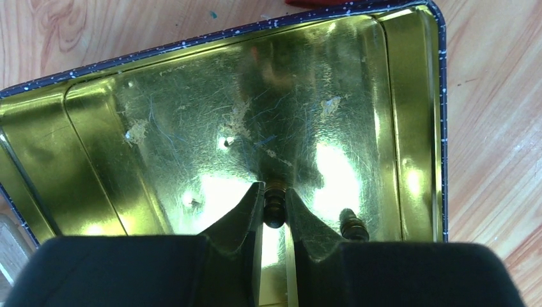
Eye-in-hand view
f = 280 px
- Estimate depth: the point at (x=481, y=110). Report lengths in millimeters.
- 146 millimeters
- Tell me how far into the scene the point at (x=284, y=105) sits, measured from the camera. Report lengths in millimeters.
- 142 millimeters
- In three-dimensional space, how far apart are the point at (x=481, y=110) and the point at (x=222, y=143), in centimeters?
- 14.0 centimeters
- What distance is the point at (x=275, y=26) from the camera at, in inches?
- 3.4 inches
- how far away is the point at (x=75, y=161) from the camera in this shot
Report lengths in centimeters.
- 14.4 centimeters
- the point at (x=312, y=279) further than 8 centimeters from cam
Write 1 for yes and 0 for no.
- 0
